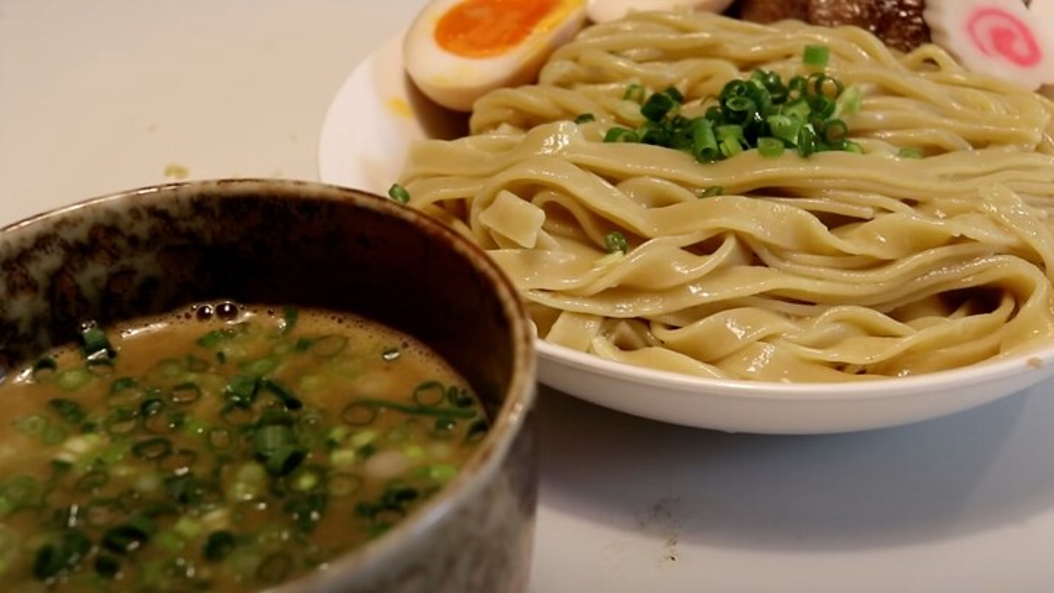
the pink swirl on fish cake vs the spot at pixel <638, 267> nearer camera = spot at pixel <638, 267>
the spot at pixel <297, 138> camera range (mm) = 501
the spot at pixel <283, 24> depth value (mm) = 564
